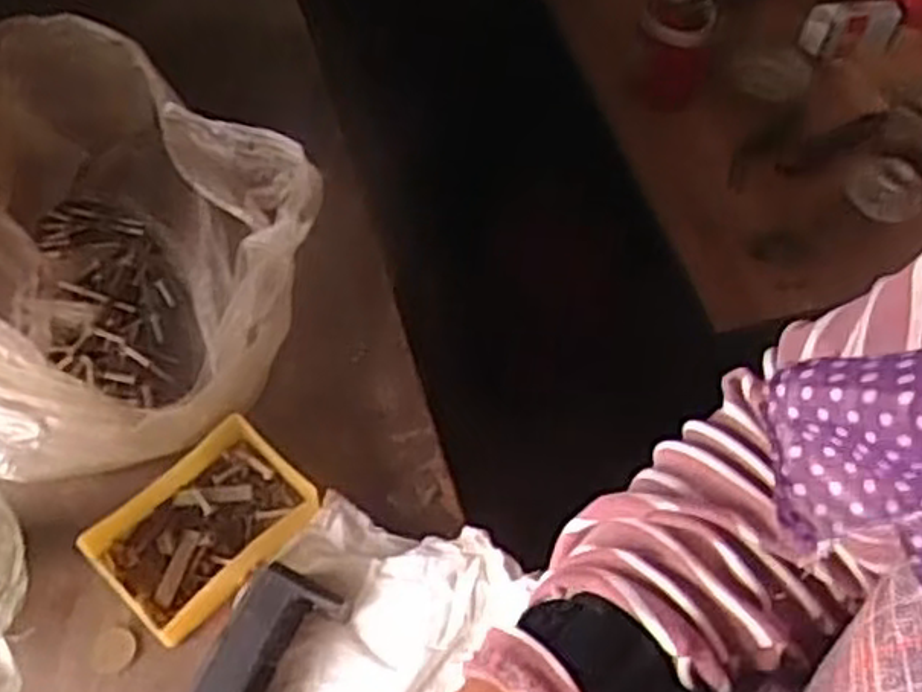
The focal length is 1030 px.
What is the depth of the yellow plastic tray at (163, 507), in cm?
47.7
